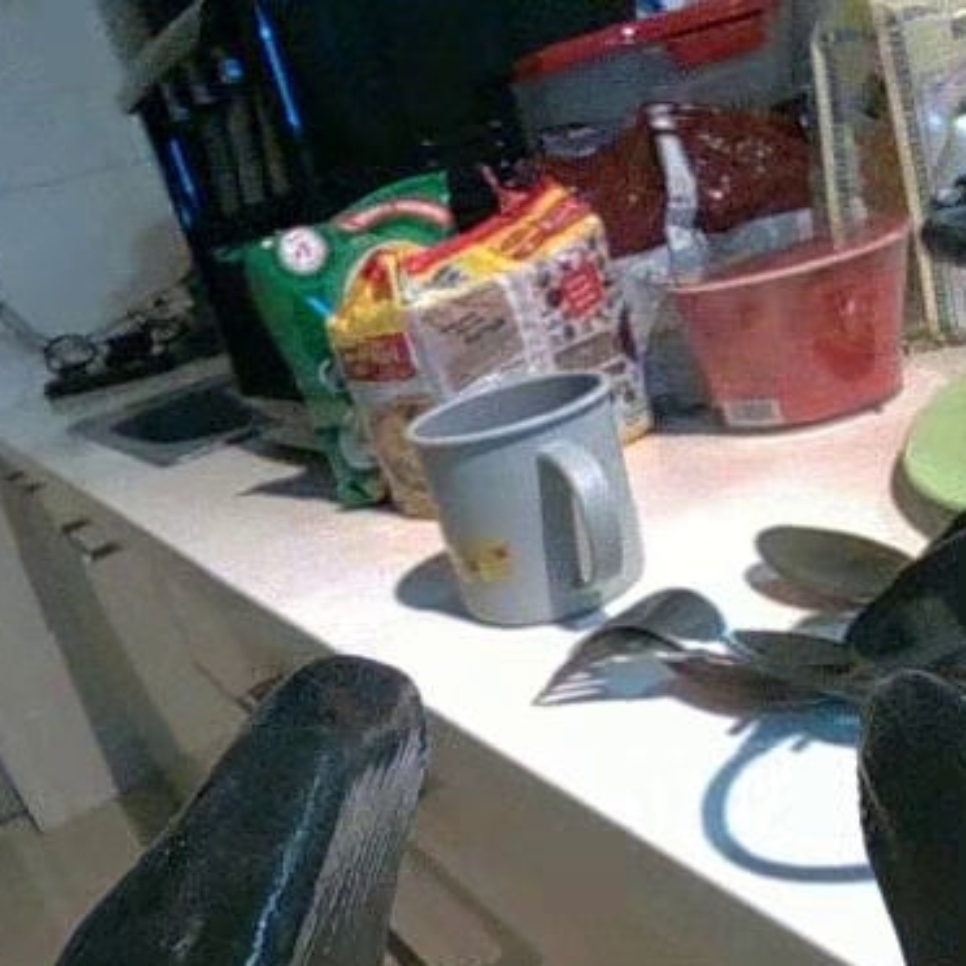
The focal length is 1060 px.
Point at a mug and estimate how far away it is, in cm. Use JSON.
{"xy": [523, 455], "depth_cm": 38.0}
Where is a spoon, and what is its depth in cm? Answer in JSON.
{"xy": [798, 557], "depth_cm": 38.5}
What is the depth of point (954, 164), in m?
0.20
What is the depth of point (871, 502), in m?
0.43
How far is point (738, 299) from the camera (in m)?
0.52
